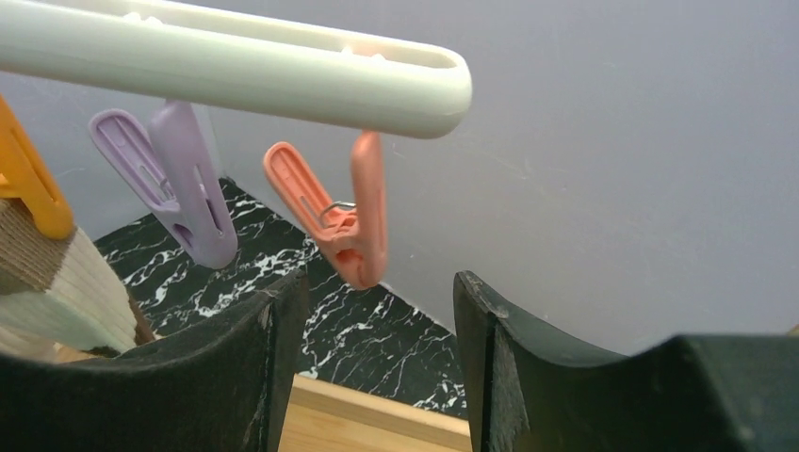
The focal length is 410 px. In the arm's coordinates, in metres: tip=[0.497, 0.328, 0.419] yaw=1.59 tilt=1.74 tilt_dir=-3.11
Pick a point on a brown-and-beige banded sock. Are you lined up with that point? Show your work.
Brown-and-beige banded sock: pixel (68, 305)
Going straight down, the gripper lands at: (378, 278)
Offset right in the image ≈ -0.107 m
Offset up in the image ≈ -0.011 m
Image right, in the arm's axes = (cos(yaw), sin(yaw)) = (cos(1.59), sin(1.59)) = (-0.019, 1.000)
Image up, in the arm's axes = (-sin(yaw), cos(yaw)) = (-1.000, -0.019)
Move = offset right * image right + offset up * image up = -0.107 * (-0.019, 1.000) + (-0.011) * (-1.000, -0.019) = (0.013, -0.107) m
Target = tip + move = (0.497, 0.328) + (0.013, -0.107) = (0.510, 0.221) m
Length of the move = sqrt(0.013^2 + (-0.107)^2) = 0.108 m
Lined up (within 0.02 m)? 0.108 >= 0.02, so no
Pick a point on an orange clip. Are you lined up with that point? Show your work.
Orange clip: pixel (348, 231)
Going straight down, the gripper lands at: (378, 278)
Offset right in the image ≈ -0.011 m
Offset up in the image ≈ -0.003 m
Image right, in the arm's axes = (cos(yaw), sin(yaw)) = (cos(1.59), sin(1.59)) = (-0.019, 1.000)
Image up, in the arm's axes = (-sin(yaw), cos(yaw)) = (-1.000, -0.019)
Move = offset right * image right + offset up * image up = -0.011 * (-0.019, 1.000) + (-0.003) * (-1.000, -0.019) = (0.003, -0.011) m
Target = tip + move = (0.497, 0.328) + (0.003, -0.011) = (0.500, 0.317) m
Length of the move = sqrt(0.003^2 + (-0.011)^2) = 0.011 m
Lined up (within 0.02 m)? 0.011 < 0.02, so yes
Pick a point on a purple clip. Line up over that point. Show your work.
Purple clip: pixel (162, 162)
Going straight down, the gripper lands at: (378, 278)
Offset right in the image ≈ -0.063 m
Offset up in the image ≈ -0.004 m
Image right, in the arm's axes = (cos(yaw), sin(yaw)) = (cos(1.59), sin(1.59)) = (-0.019, 1.000)
Image up, in the arm's axes = (-sin(yaw), cos(yaw)) = (-1.000, -0.019)
Move = offset right * image right + offset up * image up = -0.063 * (-0.019, 1.000) + (-0.004) * (-1.000, -0.019) = (0.005, -0.063) m
Target = tip + move = (0.497, 0.328) + (0.005, -0.063) = (0.502, 0.265) m
Length of the move = sqrt(0.005^2 + (-0.063)^2) = 0.063 m
Lined up before moving (within 0.02 m)? 0.063 >= 0.02, so no
